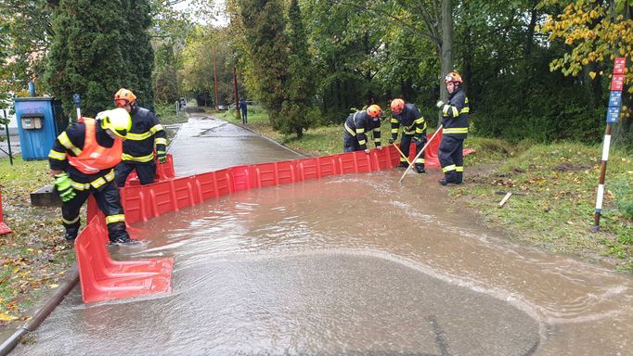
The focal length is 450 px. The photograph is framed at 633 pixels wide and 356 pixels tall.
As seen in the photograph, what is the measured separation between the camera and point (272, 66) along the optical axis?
17.5 metres

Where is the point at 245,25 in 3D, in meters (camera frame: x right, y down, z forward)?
(-2.77, -5.96, 17.70)

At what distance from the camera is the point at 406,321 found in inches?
137

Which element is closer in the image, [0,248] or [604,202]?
[0,248]

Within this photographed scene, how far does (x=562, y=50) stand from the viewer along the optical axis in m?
15.4

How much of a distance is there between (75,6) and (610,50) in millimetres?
12557

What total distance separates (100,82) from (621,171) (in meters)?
12.3

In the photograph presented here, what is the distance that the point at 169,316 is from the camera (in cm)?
369

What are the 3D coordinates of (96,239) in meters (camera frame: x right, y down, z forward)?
(-2.14, 0.60, 4.40)

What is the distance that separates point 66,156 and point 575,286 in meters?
5.36

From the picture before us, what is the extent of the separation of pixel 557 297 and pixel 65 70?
12.4 meters

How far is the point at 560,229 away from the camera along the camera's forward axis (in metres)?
5.41

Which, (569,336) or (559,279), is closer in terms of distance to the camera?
(569,336)

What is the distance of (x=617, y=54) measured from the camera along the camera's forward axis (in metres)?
8.88

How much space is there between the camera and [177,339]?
332 centimetres

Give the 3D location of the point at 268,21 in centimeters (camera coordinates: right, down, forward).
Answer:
(-182, -594, 1723)

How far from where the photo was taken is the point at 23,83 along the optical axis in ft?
54.0

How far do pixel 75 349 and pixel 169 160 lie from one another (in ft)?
21.5

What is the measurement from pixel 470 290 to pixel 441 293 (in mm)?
270

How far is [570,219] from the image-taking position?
5.75m

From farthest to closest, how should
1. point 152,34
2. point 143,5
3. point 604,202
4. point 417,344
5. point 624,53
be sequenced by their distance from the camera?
point 152,34, point 143,5, point 624,53, point 604,202, point 417,344

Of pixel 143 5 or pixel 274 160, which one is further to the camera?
pixel 143 5

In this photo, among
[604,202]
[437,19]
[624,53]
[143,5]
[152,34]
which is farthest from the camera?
[152,34]
